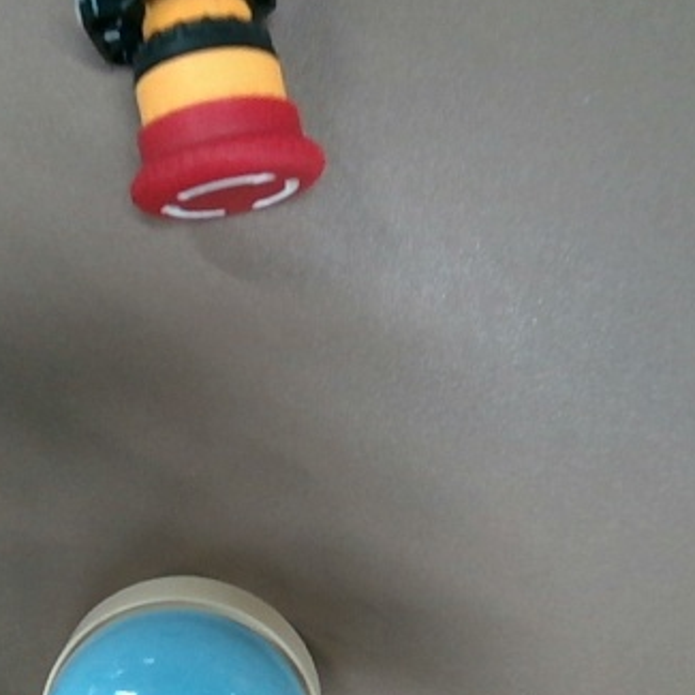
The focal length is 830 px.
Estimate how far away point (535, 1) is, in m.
0.175
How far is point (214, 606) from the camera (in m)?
0.182
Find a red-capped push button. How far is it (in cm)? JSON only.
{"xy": [219, 159], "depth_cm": 14.6}
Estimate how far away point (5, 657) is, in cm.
19.3
